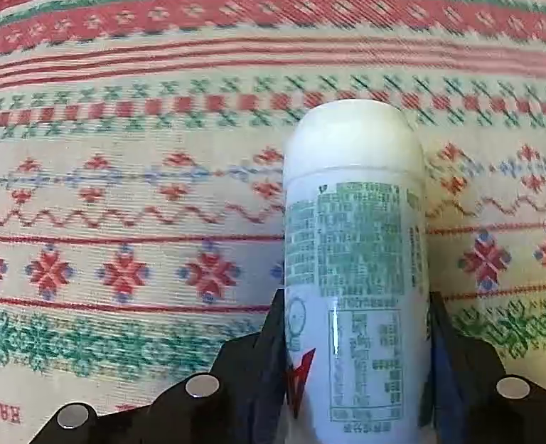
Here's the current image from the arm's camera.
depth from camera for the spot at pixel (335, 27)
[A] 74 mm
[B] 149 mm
B
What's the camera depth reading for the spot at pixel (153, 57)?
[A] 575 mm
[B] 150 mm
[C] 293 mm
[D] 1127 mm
B
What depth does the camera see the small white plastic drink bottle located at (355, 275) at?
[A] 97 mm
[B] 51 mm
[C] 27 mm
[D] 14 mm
A
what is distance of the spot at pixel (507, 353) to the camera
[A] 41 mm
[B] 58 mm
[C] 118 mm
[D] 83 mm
C
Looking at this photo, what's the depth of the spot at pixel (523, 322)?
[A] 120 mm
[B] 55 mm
A
